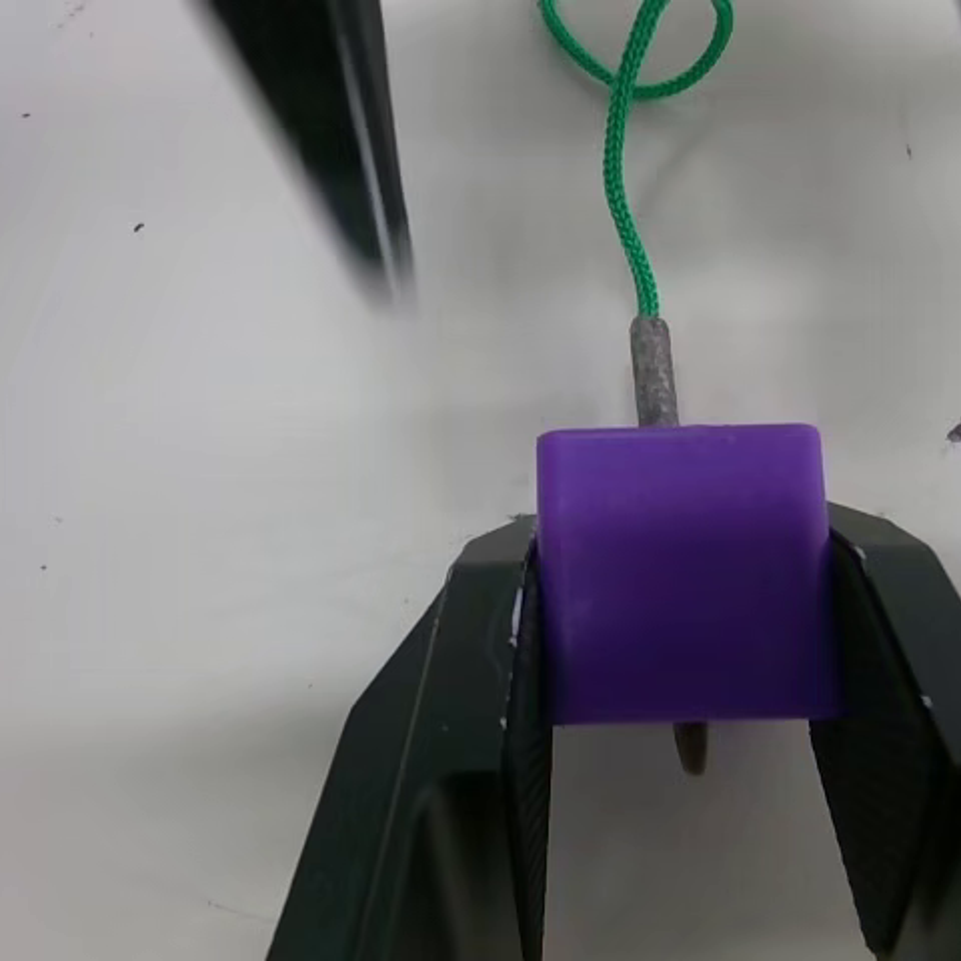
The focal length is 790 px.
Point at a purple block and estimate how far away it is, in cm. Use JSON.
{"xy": [683, 569], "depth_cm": 7.6}
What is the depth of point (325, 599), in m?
0.10
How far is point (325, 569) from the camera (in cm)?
10.5
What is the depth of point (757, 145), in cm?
11.9
